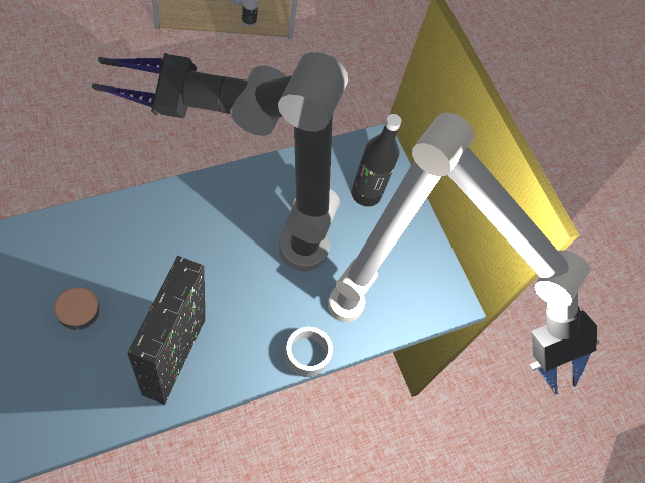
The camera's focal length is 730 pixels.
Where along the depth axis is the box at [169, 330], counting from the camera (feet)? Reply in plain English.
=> From the lens, the box at [169, 330] is about 4.1 feet away.
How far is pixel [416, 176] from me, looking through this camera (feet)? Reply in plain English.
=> Along the camera's viewing axis, pixel [416, 176] is 3.5 feet out.
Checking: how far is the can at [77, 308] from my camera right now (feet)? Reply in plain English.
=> The camera is separated from the can at [77, 308] by 4.9 feet.
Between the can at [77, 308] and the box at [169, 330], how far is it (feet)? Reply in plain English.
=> The 3D distance between the box at [169, 330] and the can at [77, 308] comes to 1.2 feet.
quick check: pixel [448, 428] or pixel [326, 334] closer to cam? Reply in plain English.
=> In the comparison between pixel [448, 428] and pixel [326, 334], the closer to the camera is pixel [326, 334].
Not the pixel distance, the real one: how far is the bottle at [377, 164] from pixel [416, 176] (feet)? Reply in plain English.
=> The bottle at [377, 164] and pixel [416, 176] are 1.7 feet apart.
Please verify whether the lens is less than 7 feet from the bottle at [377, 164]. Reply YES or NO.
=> YES
